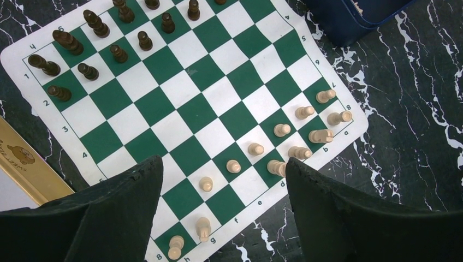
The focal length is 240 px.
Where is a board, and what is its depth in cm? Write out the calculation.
Position in the image: (195, 100)
Edge pixels: (80, 172), (295, 14)
Span in the image = √((295 - 80)² + (172 - 14)²) = 267 px
Physical span ≈ 33.4 cm
Depth = focal length · physical span / span in the image = 240 · 33.4 / 267 = 30.0 cm
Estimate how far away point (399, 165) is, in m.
0.326
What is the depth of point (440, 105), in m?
0.339
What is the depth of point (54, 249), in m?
0.057
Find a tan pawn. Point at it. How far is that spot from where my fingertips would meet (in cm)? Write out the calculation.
Where the fingertips would meet: at (223, 161), depth ≈ 14.9 cm
Tan pawn: at (327, 95), depth ≈ 29.3 cm
Forward = object depth - fingertip depth = 29.3 - 14.9 = 14.4 cm
Right of the fingertips ≈ 12.7 cm
Down from the fingertips ≈ -6.5 cm
Total distance = √(forward² + right² + down²) = √(14.4² + 12.7² + (-6.5)²) = 20.3 cm
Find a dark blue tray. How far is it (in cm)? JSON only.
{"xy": [346, 25], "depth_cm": 28.5}
